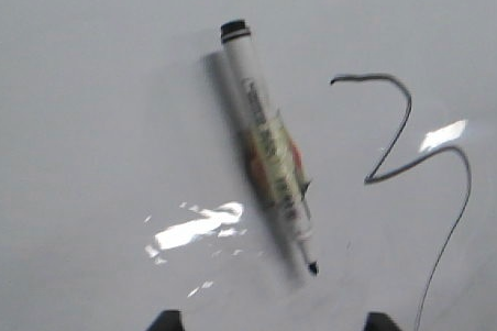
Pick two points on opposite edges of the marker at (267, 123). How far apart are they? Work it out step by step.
Actual size ≈ 13.5 cm
Opposite edges: (237, 19), (310, 272)
Size in the image = √((310 − 237)² + (272 − 19)²) = 263 px
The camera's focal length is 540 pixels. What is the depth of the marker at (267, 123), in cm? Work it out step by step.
Depth = focal length × actual size ÷ size in the image = 540 × 13.5 ÷ 263 = 27.7 cm
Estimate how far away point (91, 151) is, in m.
0.25
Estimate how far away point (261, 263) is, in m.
0.28
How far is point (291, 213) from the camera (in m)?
0.27
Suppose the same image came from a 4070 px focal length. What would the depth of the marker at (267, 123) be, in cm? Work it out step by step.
Depth = focal length × actual size ÷ size in the image = 4070 × 13.5 ÷ 263 = 208.9 cm
